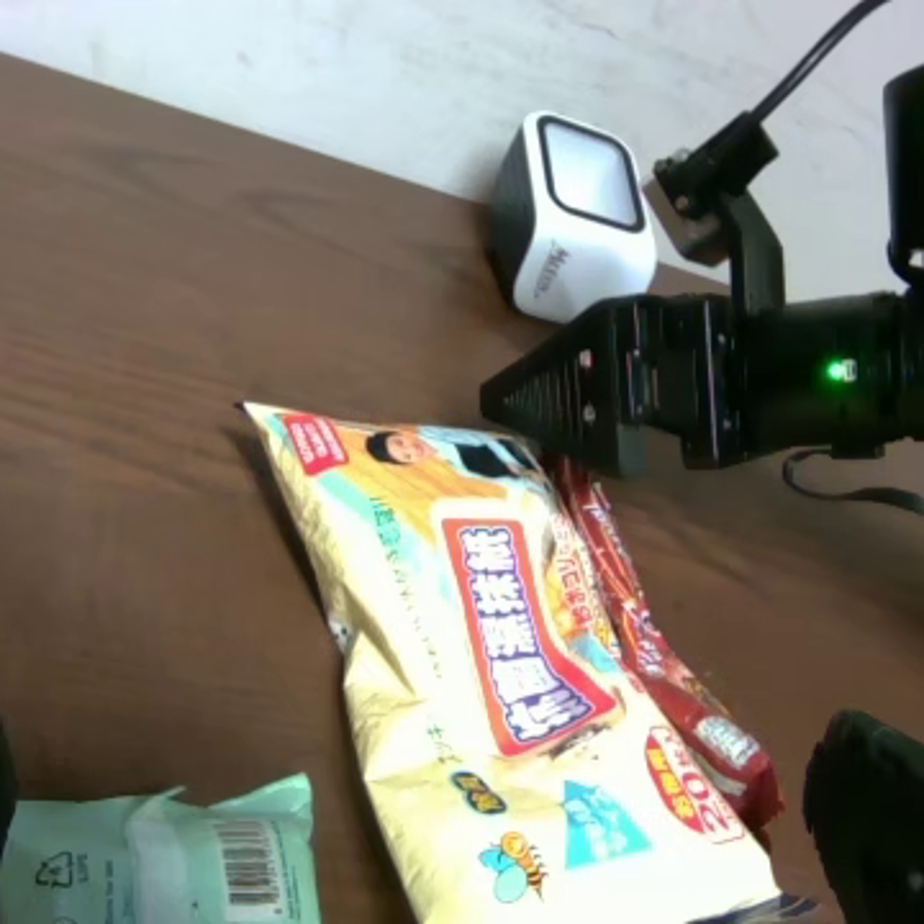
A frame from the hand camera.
Aiming the end effector at the pale green packet at pixel x=134, y=858 requires, in the camera image, a move down.
The displacement from the fingertips to the red packet at pixel x=735, y=758 in the end-effector frame is 11.0 centimetres right, 13.8 centimetres down and 13.5 centimetres forward.
Seen from the hand camera, aiming at the barcode at pixel x=242, y=835 calls for a shift down.
